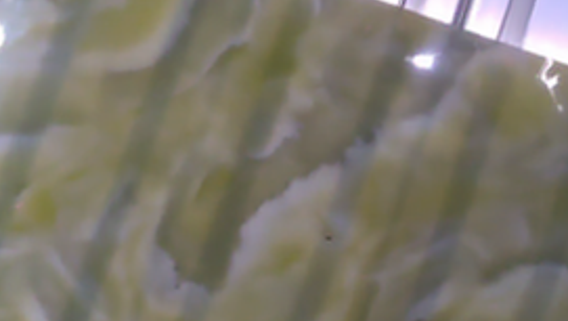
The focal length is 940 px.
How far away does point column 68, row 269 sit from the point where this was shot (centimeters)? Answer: 35.9
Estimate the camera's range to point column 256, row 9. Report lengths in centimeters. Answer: 36.9
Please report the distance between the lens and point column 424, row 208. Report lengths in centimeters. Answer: 35.0
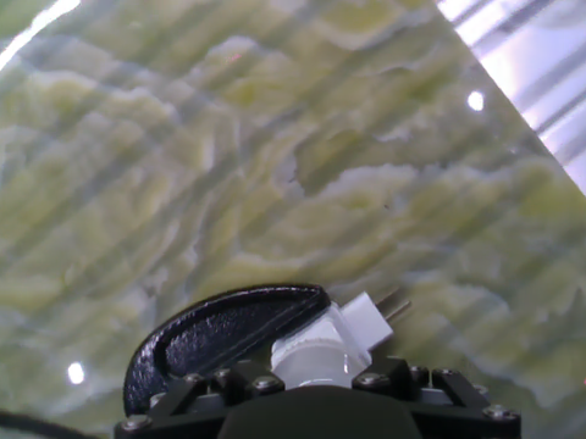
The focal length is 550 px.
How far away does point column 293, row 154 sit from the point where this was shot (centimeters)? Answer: 32.5
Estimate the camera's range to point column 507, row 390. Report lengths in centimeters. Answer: 31.7
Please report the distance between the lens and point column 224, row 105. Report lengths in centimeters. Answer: 32.8
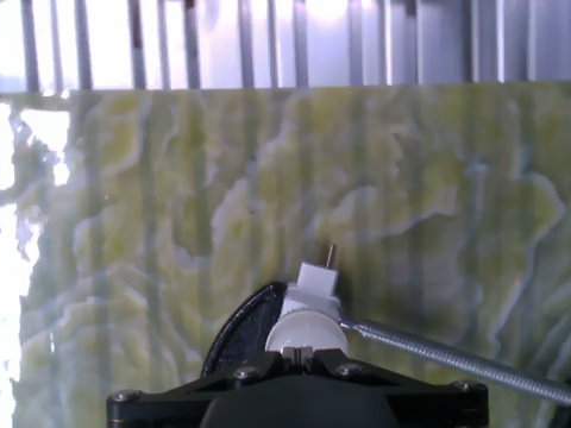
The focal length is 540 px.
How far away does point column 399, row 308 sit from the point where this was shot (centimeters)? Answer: 40.2
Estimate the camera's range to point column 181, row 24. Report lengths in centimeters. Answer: 39.6
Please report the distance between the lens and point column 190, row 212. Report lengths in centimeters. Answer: 40.7
